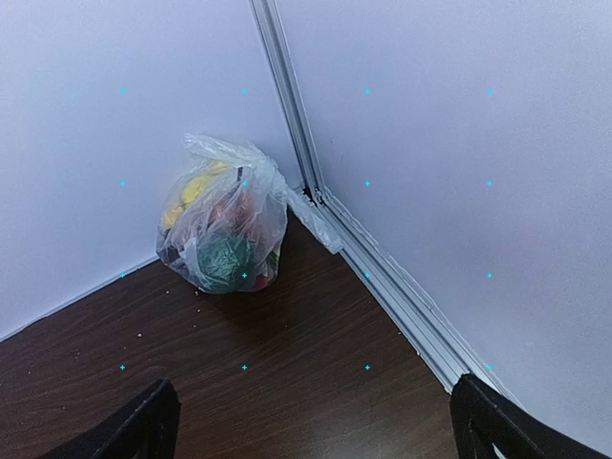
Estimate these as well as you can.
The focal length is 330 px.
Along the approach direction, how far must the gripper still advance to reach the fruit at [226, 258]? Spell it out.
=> Two hundred forty millimetres
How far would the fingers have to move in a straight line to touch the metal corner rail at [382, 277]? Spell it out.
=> Three hundred thirty-five millimetres
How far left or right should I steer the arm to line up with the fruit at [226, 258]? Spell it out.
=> Ninety-five millimetres to the left
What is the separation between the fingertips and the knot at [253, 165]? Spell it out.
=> Three hundred eighty-seven millimetres
